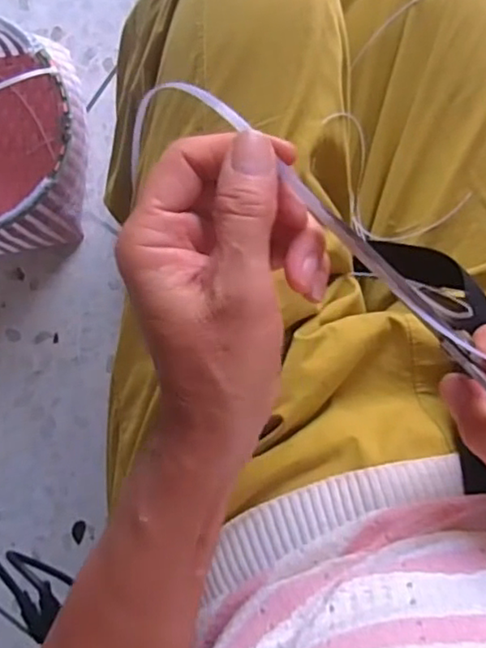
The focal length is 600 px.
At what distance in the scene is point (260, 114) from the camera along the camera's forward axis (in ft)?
0.995

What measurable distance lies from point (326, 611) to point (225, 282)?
135 millimetres

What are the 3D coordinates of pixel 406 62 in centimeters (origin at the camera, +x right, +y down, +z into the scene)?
(10.4, -16.9, 38.3)

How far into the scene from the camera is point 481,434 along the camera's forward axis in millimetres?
255

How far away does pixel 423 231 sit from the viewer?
390 mm

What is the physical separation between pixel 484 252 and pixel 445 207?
1.39 inches

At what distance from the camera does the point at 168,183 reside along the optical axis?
8.92 inches

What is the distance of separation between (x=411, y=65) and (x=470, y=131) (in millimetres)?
56

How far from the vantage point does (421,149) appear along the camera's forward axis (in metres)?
0.390

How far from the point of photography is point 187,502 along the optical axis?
24.9cm

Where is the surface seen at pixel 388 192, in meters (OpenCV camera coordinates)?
(0.094, -0.089, 0.402)

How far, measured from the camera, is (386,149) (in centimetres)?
39.9

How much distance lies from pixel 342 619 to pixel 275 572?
69mm

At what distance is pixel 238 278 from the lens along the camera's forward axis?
0.707 ft

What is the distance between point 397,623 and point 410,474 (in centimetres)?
9.4

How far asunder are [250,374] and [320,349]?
0.389 feet

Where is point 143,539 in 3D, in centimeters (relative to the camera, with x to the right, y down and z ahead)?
(-4.1, 8.3, 25.2)

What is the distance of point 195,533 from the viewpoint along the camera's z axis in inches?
10.44
